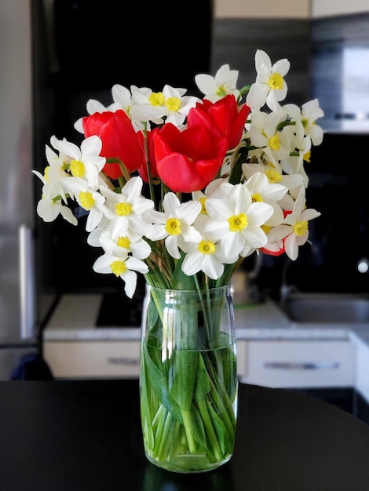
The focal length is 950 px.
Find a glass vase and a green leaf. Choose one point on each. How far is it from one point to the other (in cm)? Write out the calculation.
Glass vase: pixel (188, 379), depth ≈ 102.5 cm
Green leaf: pixel (158, 378), depth ≈ 103.5 cm
Gap across the image ≈ 3.3 cm
Depth gap = 103.5 - 102.5 = 1.0 cm
Straight-line distance = √(gap across the image² + depth gap²) = √(3.3² + 1.0²) = 3.4 cm
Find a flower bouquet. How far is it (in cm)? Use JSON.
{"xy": [188, 229], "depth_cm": 97.9}
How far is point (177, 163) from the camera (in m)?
0.97
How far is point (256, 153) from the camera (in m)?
1.04
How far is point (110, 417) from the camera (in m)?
1.15
